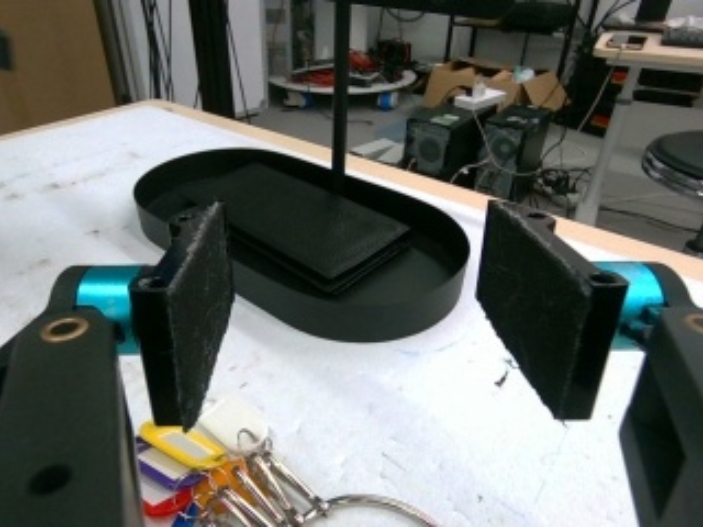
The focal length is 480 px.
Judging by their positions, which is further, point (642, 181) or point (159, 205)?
point (642, 181)

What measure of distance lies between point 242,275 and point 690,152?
3.127 ft

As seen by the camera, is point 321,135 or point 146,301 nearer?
point 146,301

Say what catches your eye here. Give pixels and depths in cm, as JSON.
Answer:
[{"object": "keys", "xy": [203, 462], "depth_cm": 20.9}]

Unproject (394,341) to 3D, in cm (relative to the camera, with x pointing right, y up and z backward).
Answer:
(2.5, -4.7, -29.4)

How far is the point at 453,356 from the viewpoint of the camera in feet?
0.937

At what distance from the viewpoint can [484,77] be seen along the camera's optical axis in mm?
2458

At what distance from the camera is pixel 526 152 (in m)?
1.693

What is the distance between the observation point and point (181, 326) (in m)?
0.078

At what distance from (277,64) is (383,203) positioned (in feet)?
8.801

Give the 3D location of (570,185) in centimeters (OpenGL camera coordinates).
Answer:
(85.8, 30.8, -194.2)

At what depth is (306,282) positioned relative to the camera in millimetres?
331

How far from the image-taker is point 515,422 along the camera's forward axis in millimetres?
248

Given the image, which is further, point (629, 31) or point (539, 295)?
point (629, 31)

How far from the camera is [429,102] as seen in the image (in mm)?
2621

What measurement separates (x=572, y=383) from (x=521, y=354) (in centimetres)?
1.6

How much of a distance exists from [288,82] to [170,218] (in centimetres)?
258.5

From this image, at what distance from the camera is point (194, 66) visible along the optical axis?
4.883ft
